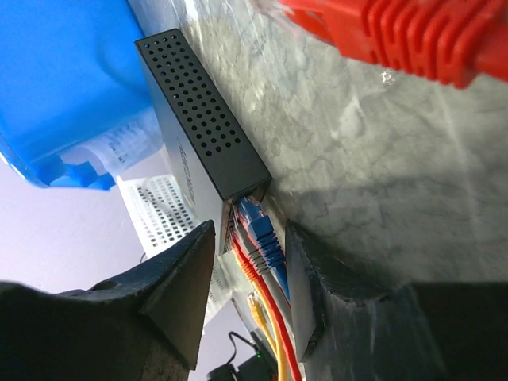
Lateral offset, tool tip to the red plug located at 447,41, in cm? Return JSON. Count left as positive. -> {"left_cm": -3.1}
